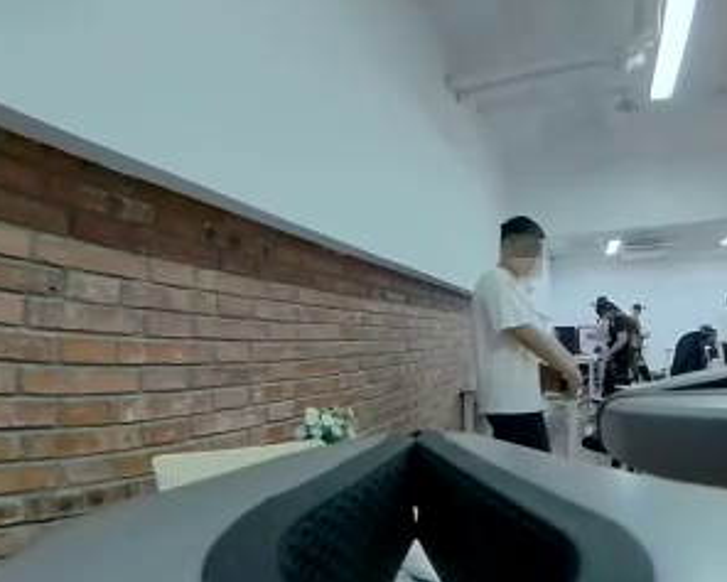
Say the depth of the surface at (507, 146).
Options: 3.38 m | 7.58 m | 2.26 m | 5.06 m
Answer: 3.38 m
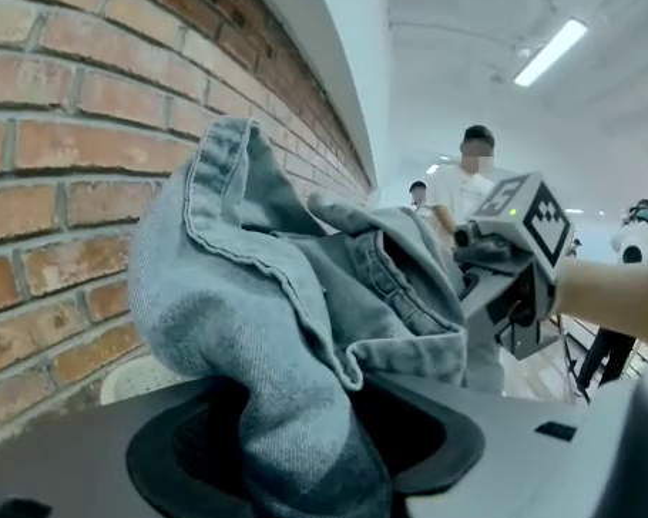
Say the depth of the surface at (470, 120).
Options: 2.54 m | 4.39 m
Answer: 2.54 m
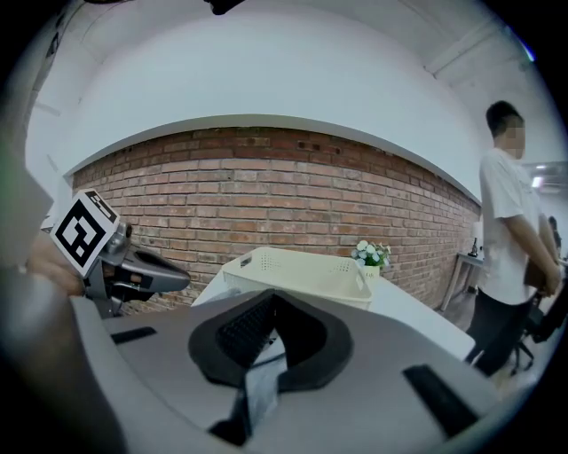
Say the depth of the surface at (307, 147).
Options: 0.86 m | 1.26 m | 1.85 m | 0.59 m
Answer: 0.59 m
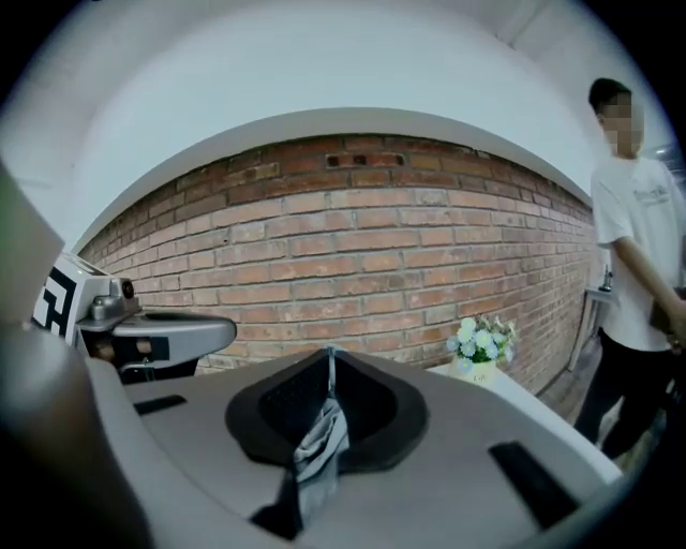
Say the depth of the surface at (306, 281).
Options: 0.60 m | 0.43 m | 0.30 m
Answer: 0.43 m
